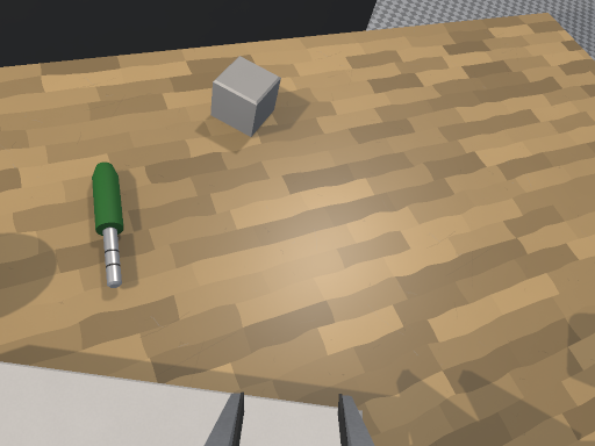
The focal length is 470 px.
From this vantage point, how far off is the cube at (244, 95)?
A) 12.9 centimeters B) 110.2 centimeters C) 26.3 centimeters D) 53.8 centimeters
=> C) 26.3 centimeters
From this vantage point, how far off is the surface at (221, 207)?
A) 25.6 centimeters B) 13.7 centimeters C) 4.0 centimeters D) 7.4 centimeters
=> A) 25.6 centimeters
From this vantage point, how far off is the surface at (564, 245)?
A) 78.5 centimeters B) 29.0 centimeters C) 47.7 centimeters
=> B) 29.0 centimeters
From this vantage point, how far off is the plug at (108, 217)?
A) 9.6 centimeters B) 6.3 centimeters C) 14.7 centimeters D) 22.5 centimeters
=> D) 22.5 centimeters
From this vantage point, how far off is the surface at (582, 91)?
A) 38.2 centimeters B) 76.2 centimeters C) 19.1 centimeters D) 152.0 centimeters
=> A) 38.2 centimeters
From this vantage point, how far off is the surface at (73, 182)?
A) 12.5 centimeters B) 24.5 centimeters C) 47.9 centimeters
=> B) 24.5 centimeters
